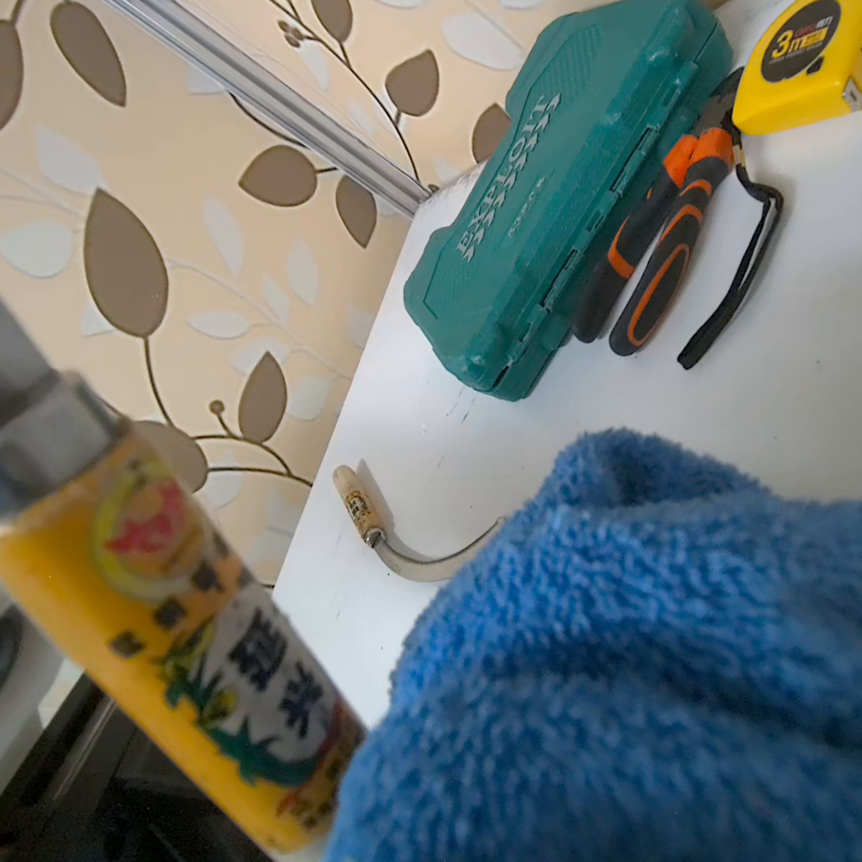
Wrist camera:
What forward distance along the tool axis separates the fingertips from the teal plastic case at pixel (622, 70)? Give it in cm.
30.5 centimetres.
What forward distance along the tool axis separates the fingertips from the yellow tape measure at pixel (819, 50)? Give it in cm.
22.7 centimetres.
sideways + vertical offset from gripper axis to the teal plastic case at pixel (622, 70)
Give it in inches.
The gripper should go 3.5 inches to the right and 5.1 inches up.
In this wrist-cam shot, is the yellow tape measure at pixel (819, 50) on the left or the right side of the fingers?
Hmm, right.
